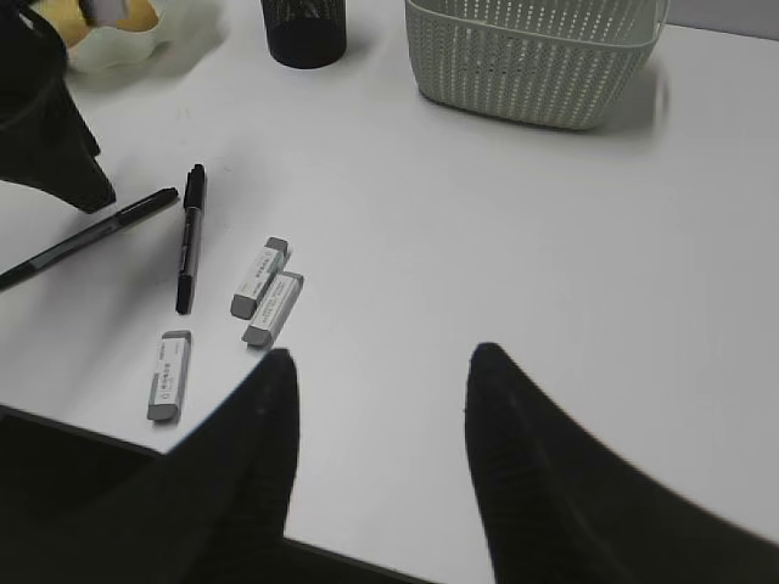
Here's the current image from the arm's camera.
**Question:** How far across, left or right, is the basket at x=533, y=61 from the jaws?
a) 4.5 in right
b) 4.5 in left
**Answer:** a

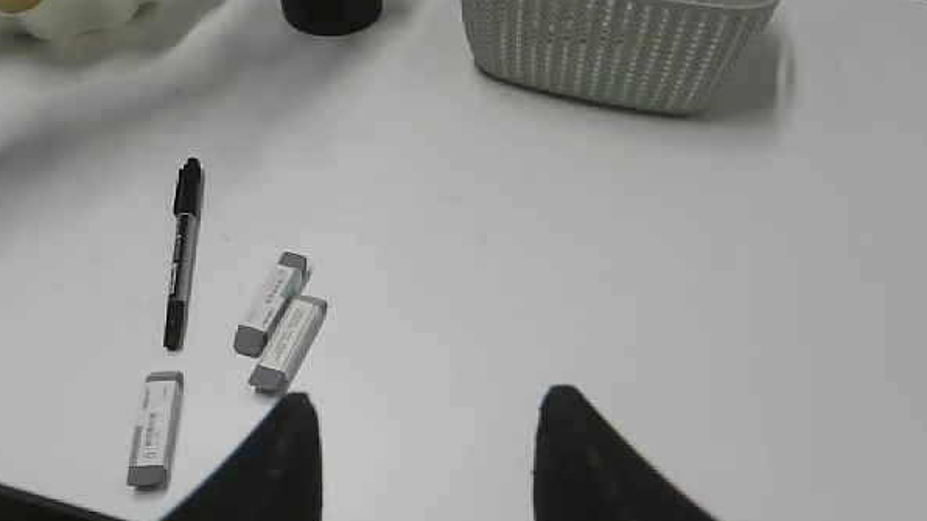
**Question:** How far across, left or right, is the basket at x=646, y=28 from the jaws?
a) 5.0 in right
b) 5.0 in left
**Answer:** a

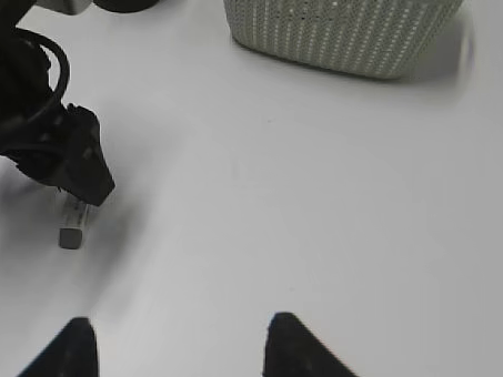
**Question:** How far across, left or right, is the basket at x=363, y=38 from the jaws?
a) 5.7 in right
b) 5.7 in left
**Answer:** a

